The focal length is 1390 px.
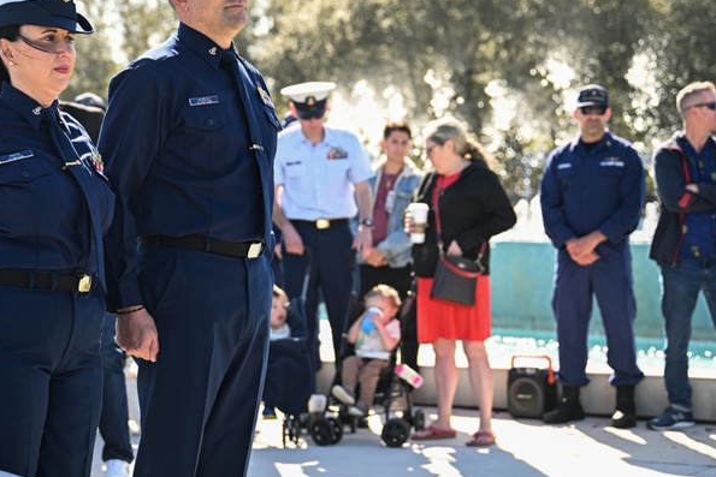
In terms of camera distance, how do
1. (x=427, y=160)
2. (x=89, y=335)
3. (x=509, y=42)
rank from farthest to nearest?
(x=509, y=42)
(x=427, y=160)
(x=89, y=335)

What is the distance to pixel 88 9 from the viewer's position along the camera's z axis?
5393 cm

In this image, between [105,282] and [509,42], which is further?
[509,42]

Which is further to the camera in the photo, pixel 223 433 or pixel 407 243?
pixel 407 243

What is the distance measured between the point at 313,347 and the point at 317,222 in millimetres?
857

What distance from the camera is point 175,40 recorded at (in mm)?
4325

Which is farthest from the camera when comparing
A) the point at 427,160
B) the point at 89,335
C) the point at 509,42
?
the point at 509,42

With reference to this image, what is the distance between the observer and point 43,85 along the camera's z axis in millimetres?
3882

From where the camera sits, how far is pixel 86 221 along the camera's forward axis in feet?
12.7

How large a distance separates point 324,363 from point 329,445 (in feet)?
4.86

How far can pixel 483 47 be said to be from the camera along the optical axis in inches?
1807

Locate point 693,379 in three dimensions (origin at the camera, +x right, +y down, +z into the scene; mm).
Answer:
(2193, 918, 9202)

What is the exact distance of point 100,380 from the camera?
13.1 feet

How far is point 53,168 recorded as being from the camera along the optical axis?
12.6ft

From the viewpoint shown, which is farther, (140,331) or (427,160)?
(427,160)

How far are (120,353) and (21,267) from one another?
3860 mm

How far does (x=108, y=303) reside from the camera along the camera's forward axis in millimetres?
4133

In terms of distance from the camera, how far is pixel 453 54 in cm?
4503

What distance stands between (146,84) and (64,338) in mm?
827

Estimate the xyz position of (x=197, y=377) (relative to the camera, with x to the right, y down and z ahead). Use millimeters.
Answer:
(-472, 411, 4105)

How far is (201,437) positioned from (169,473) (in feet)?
0.49

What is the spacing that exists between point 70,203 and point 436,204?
5.27 meters

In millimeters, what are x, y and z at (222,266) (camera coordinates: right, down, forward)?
(-407, 83, 4155)
